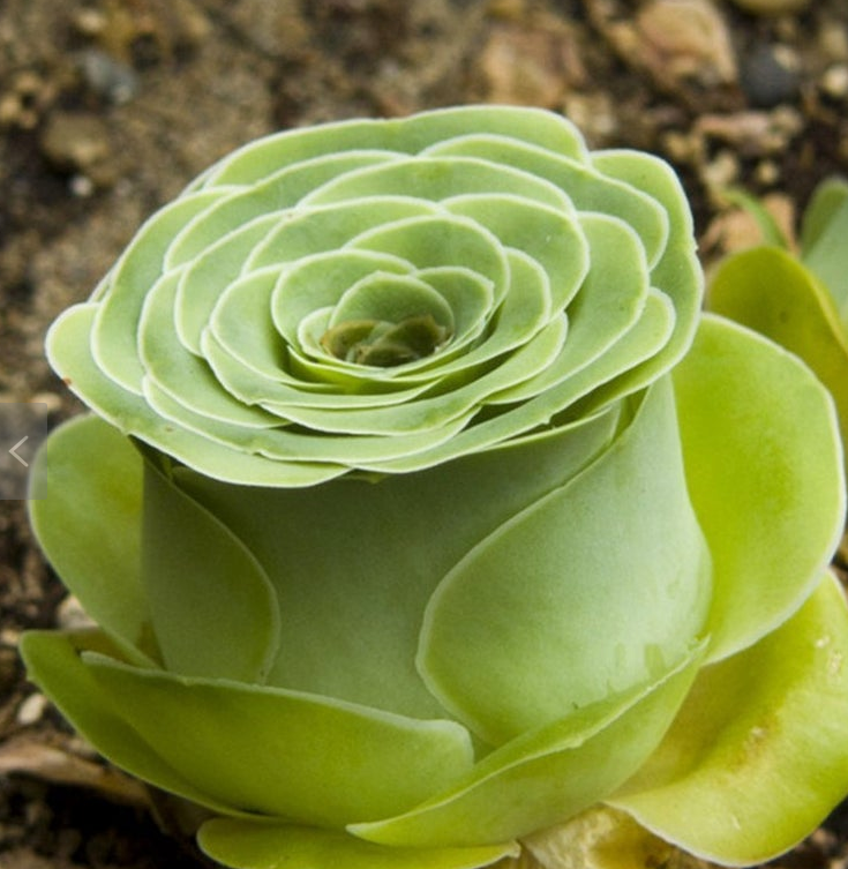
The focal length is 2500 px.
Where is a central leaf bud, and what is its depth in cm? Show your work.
Pixel: (385, 341)
Endpoints: (321, 344), (450, 336)
Apparent span = sqrt((450 - 321)^2 + (344 - 336)^2) = 129 px
Actual span ≈ 1.4 cm
Distance = focal length * actual span / apparent span = 2500 * 1.4 / 129 = 27.1 cm
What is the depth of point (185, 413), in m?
0.251
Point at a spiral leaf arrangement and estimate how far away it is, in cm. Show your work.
Pixel: (387, 297)
Endpoints: (54, 361), (691, 241)
Apparent span = sqrt((691 - 54)^2 + (361 - 241)^2) = 648 px
Actual span ≈ 6.8 cm
Distance = focal length * actual span / apparent span = 2500 * 6.8 / 648 = 26.2 cm
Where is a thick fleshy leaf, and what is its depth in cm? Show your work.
Pixel: (383, 557)
Endpoints: (283, 616), (615, 419)
Apparent span = sqrt((615 - 283)^2 + (616 - 419)^2) = 386 px
Actual span ≈ 4.0 cm
Distance = focal length * actual span / apparent span = 2500 * 4.0 / 386 = 25.9 cm
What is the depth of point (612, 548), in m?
0.264
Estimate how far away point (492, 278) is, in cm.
26.2
